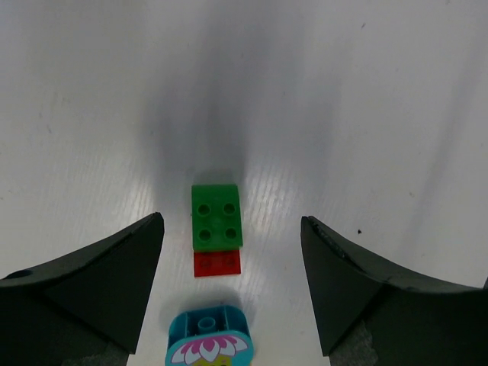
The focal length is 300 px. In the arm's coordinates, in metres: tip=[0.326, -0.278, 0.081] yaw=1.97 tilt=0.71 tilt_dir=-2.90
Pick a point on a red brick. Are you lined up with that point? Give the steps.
Red brick: at (217, 264)
Going straight down, the gripper lands at: (225, 200)
Error right in the image ≈ -0.006 m
Error up in the image ≈ -0.042 m
Image right, in the arm's axes = (cos(yaw), sin(yaw)) = (cos(1.97), sin(1.97)) = (-0.389, 0.921)
Image up, in the arm's axes = (-sin(yaw), cos(yaw)) = (-0.921, -0.389)
Move = error right × image right + error up × image up = -0.006 × (-0.389, 0.921) + (-0.042) × (-0.921, -0.389) = (0.041, 0.011) m
New position = tip + move = (0.326, -0.278) + (0.041, 0.011) = (0.367, -0.267) m
Length of the move = √(0.041² + 0.011²) = 0.042 m
Lined up (within 0.02 m)? 0.042 ≥ 0.02, so no
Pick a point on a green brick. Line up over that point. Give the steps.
Green brick: at (217, 217)
Going straight down, the gripper lands at: (225, 200)
Error right in the image ≈ -0.005 m
Error up in the image ≈ -0.010 m
Image right, in the arm's axes = (cos(yaw), sin(yaw)) = (cos(1.97), sin(1.97)) = (-0.389, 0.921)
Image up, in the arm's axes = (-sin(yaw), cos(yaw)) = (-0.921, -0.389)
Move = error right × image right + error up × image up = -0.005 × (-0.389, 0.921) + (-0.010) × (-0.921, -0.389) = (0.011, -0.001) m
New position = tip + move = (0.326, -0.278) + (0.011, -0.001) = (0.337, -0.279) m
Length of the move = √(0.011² + (-0.001)²) = 0.011 m
Lined up to begin with (within 0.02 m)? 0.011 < 0.02, so yes
